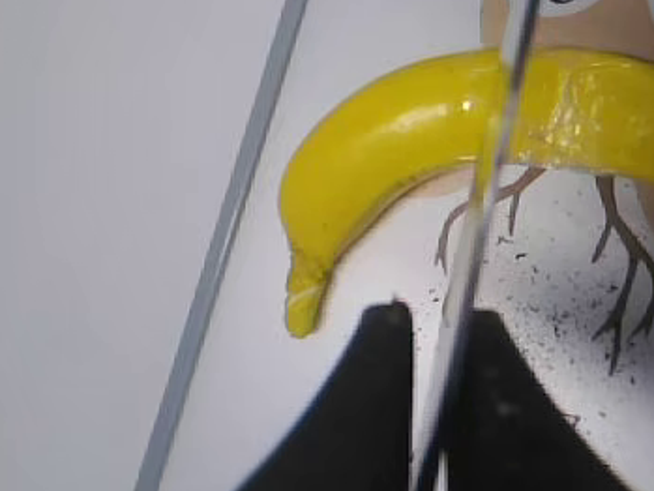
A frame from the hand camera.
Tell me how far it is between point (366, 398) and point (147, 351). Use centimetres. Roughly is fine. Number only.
24

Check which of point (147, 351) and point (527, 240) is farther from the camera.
point (147, 351)

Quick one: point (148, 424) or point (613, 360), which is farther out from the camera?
point (148, 424)

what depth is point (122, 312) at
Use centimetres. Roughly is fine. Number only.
34

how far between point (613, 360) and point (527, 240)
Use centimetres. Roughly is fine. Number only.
4

